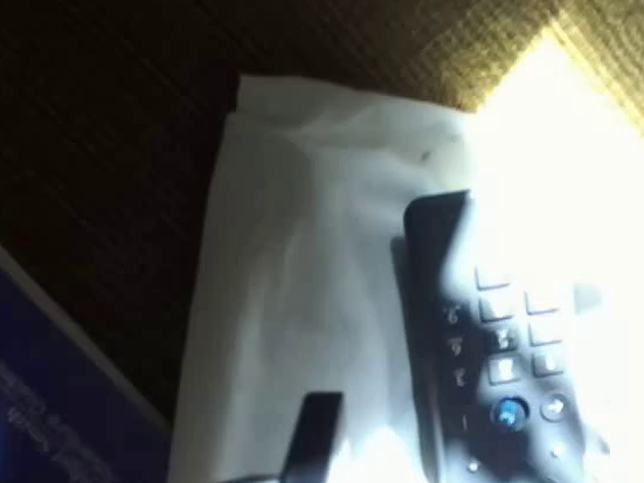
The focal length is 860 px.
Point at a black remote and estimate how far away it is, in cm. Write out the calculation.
Pixel: (490, 316)
Edges: (428, 413), (575, 400)
Apparent span = sqrt((575 - 428)**2 + (413 - 400)**2) = 148 px
Actual span ~ 4.4 cm
Distance = focal length * actual span / apparent span = 860 * 4.4 / 148 = 25.6 cm
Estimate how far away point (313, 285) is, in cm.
23.5
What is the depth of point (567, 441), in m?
0.256
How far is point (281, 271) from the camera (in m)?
0.232
